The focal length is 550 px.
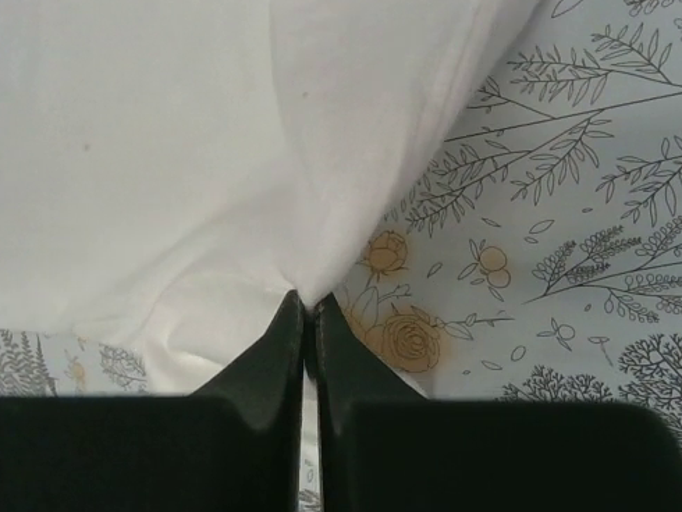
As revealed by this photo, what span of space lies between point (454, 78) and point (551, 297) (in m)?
0.09

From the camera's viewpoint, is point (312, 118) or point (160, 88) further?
point (160, 88)

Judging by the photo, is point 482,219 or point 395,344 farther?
point 395,344

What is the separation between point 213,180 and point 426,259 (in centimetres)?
11.1

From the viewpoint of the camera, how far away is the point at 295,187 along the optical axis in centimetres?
23.7

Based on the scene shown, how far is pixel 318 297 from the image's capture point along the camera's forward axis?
0.456 ft

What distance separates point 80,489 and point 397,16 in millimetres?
200

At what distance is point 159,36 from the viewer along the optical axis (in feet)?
0.87

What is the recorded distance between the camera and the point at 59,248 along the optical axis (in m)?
0.33

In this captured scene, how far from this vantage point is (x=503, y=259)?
8.24 inches

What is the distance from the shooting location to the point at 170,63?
0.869 feet

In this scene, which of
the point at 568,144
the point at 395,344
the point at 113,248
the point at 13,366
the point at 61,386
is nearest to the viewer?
the point at 568,144

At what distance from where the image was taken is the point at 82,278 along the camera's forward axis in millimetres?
322

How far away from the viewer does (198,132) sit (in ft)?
0.86

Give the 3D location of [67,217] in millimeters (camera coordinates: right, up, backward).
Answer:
(-165, 23, -321)

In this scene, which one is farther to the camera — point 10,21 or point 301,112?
point 10,21

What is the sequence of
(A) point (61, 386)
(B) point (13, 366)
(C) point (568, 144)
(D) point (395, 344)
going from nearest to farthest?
(C) point (568, 144), (D) point (395, 344), (A) point (61, 386), (B) point (13, 366)

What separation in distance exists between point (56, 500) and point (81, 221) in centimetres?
31.8

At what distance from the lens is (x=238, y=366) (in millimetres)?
93

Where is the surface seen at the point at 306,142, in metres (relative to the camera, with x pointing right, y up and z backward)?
(-0.014, 0.048, -0.228)

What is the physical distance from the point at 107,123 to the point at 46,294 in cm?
12.4

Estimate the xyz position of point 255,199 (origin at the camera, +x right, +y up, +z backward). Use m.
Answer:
(-0.040, 0.026, -0.251)

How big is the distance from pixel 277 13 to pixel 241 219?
0.09 metres
